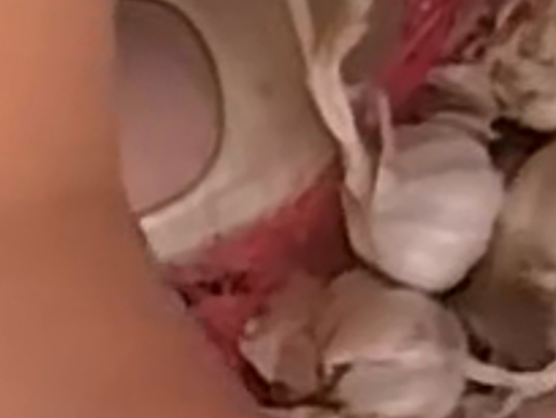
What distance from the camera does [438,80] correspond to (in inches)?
16.58

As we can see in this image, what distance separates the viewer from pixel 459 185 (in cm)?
40.2

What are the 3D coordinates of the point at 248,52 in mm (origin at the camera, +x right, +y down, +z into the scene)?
(-7, -39, 454)

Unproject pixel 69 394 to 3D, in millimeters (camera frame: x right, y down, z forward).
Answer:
(-19, 17, 168)

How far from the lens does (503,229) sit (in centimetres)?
40.9

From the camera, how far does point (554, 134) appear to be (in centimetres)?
42.0

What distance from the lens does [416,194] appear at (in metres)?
0.399

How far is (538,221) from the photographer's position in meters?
0.404

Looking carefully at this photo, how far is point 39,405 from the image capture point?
0.166 metres

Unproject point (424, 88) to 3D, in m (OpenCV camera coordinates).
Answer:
(0.034, -0.028, 0.423)

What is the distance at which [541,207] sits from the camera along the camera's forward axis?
0.404 metres

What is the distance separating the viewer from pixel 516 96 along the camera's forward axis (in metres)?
0.416
